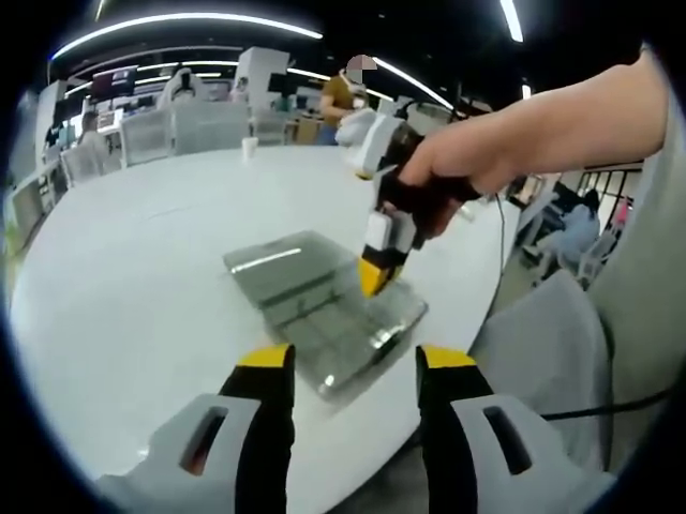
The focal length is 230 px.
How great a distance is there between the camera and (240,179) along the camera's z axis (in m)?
0.60

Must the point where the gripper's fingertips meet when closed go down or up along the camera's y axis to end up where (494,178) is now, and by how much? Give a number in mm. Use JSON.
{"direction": "up", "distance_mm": 110}

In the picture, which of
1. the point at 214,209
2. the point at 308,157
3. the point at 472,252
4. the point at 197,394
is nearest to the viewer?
the point at 197,394

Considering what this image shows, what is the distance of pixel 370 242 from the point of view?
211mm

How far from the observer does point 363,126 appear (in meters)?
0.21

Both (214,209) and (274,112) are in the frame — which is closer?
(214,209)

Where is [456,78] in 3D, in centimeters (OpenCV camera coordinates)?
(221.9, -367.0, 349.6)

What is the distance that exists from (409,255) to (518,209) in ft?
4.75

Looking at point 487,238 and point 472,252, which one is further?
point 487,238

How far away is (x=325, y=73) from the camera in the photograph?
3.95 metres

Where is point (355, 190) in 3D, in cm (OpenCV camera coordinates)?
(0.8, -18.6, 70.2)

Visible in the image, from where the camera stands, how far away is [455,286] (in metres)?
0.39

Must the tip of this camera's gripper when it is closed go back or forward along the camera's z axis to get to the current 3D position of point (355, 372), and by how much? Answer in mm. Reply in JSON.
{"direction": "forward", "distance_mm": 96}

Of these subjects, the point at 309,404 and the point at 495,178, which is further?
the point at 309,404

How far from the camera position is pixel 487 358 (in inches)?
10.08

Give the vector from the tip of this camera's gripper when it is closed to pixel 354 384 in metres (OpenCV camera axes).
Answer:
(0.004, 0.091, 0.083)

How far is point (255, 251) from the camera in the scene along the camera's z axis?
318 mm

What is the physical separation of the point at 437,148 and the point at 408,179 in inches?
1.47

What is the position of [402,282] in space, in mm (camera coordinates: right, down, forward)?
(82, 54, 370)

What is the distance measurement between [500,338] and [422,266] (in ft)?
0.67

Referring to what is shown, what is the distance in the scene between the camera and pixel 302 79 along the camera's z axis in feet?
12.71

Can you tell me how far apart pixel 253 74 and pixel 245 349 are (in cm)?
512.8

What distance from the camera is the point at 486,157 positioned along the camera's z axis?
146 millimetres

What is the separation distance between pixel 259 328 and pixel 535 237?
11.728ft

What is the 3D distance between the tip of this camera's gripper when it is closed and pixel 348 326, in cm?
15.6

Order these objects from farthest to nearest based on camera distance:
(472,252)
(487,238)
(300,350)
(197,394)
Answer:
(487,238)
(472,252)
(300,350)
(197,394)

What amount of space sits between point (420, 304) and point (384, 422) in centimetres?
14.6
